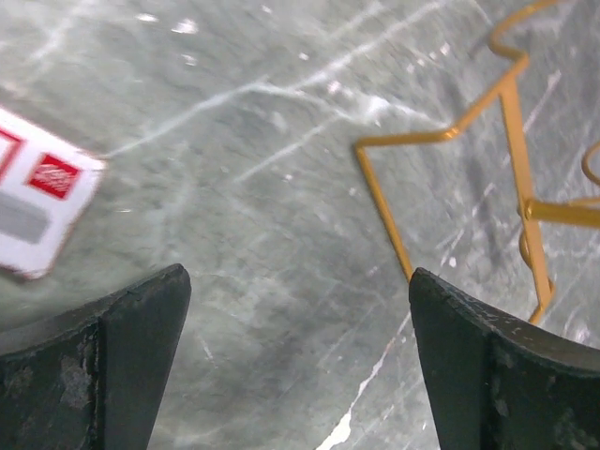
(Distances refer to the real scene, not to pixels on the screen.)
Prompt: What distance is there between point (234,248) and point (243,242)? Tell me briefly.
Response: From point (234,248) to point (243,242) it is 0.4 cm.

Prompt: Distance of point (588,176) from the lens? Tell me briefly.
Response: The camera sees point (588,176) at a depth of 36.7 cm.

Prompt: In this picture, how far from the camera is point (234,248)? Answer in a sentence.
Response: The estimated depth of point (234,248) from the camera is 16.4 cm.

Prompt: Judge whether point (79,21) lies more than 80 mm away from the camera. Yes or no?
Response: yes

